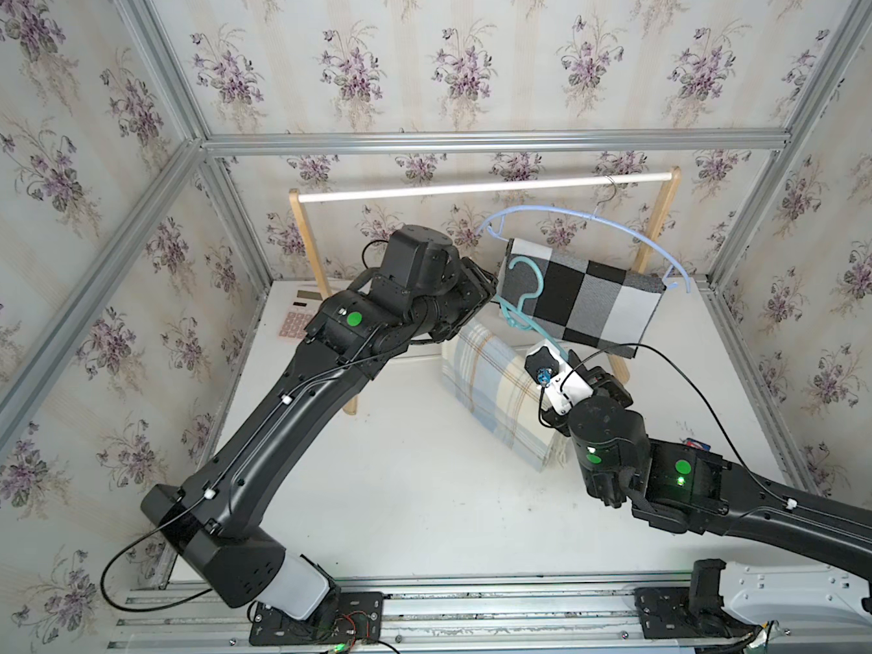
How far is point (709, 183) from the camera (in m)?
1.072
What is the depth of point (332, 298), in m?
0.474
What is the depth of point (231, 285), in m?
1.130
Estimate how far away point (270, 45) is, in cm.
85.1
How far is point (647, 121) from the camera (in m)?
0.969
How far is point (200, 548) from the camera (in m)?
0.383
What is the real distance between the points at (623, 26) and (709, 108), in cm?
25.0
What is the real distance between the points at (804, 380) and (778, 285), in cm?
21.7
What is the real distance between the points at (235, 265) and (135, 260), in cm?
38.1
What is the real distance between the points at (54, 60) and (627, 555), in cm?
116.3
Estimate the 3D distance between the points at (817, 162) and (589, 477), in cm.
83.8
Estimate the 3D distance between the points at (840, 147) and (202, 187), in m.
1.251
